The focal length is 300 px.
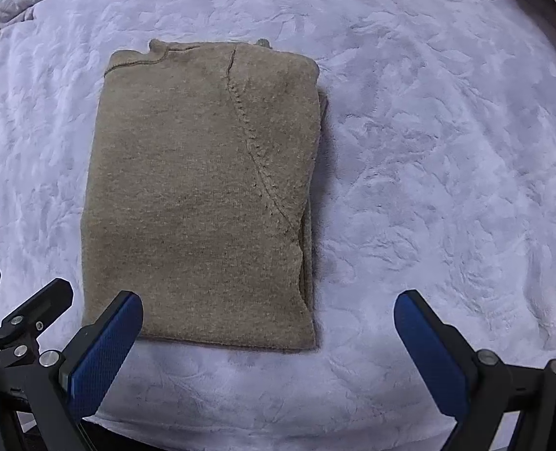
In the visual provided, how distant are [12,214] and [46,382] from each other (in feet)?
1.341

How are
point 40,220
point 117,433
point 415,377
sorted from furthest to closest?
point 40,220 > point 117,433 > point 415,377

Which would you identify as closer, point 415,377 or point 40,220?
point 415,377

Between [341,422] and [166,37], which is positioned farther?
[166,37]

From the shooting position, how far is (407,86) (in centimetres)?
24.1

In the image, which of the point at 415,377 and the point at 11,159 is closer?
the point at 415,377

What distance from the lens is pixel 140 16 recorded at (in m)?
0.300

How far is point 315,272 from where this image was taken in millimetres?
232

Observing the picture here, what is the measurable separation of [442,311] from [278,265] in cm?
13.9

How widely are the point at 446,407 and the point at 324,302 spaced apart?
6.40 inches

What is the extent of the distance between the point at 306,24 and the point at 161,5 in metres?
0.203

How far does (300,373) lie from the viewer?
222 millimetres

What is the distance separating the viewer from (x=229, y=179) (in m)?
0.215

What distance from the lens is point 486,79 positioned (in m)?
0.228

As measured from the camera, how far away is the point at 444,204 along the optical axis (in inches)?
8.77

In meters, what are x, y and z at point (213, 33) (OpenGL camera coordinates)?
(-0.070, 0.213, -0.279)

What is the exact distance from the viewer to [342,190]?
0.783 feet

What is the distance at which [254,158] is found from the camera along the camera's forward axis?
209 millimetres

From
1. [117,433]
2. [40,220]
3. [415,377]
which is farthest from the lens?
[40,220]

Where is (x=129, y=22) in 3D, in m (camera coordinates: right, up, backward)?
(-0.200, 0.273, -0.301)

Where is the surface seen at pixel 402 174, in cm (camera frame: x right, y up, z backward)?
(10.5, 4.2, -23.4)

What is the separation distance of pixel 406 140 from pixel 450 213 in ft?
0.239
